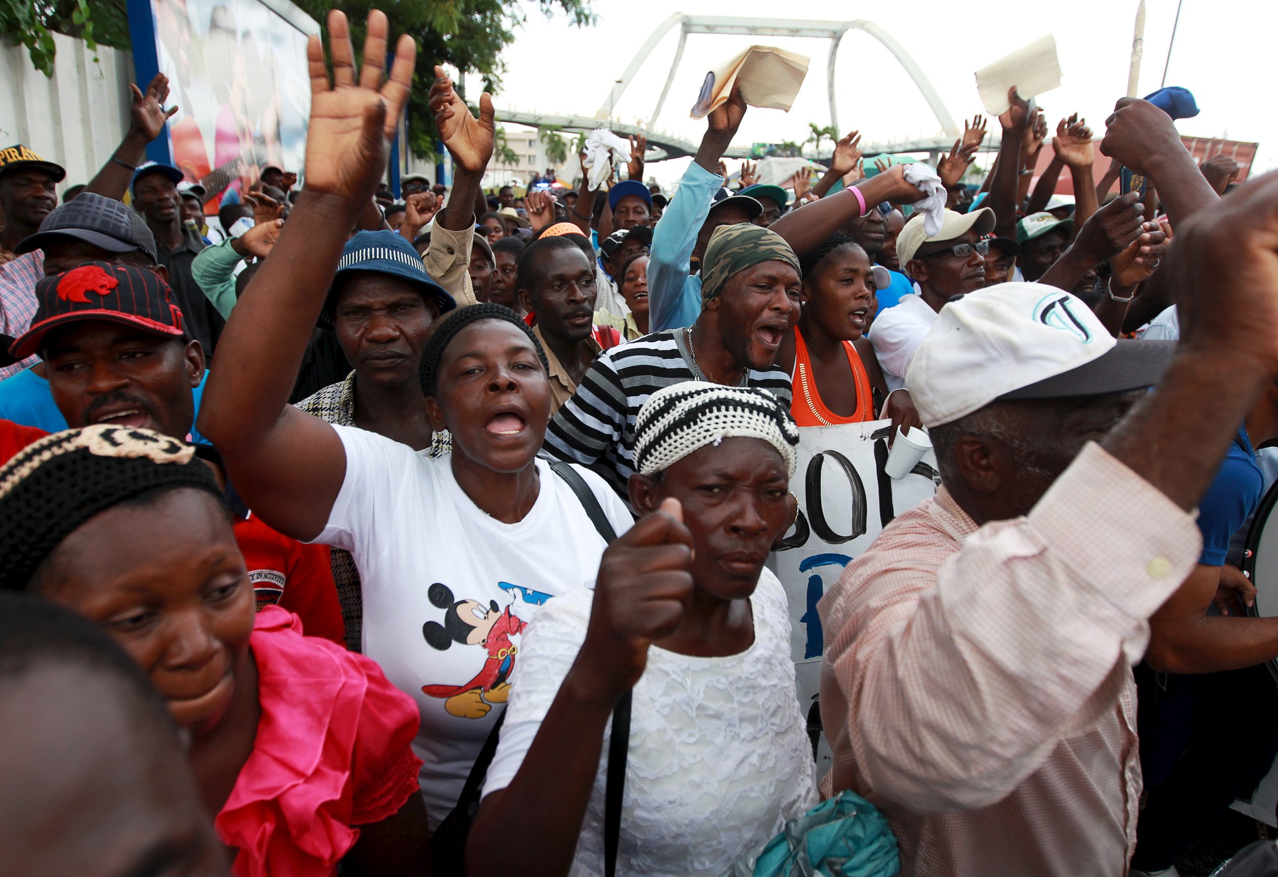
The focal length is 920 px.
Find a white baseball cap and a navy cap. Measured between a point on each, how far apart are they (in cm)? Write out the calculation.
White baseball cap: at (1023, 352), depth: about 85.1 cm
Navy cap: at (93, 226), depth: about 177.0 cm
Gap across the image: about 143.7 cm
Depth gap = 177.0 - 85.1 = 91.9 cm
Total distance = sqrt(gap across the image^2 + depth gap^2) = sqrt(143.7^2 + 91.9^2) = 170.6 cm
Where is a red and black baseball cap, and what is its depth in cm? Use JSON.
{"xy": [100, 302], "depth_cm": 114.1}
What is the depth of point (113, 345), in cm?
116.9
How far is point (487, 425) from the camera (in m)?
1.199
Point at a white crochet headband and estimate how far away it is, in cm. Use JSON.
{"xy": [708, 422], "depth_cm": 99.2}
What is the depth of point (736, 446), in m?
0.988
